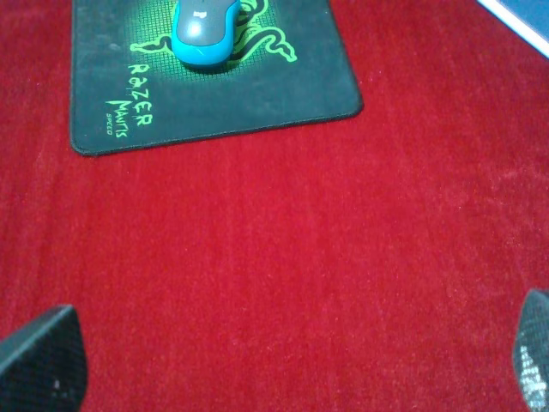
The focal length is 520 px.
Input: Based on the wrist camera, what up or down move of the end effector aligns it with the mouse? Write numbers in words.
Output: Up: five centimetres
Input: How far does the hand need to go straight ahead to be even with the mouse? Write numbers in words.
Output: Thirty-seven centimetres
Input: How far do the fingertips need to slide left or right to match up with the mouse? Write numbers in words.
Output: Left: seven centimetres
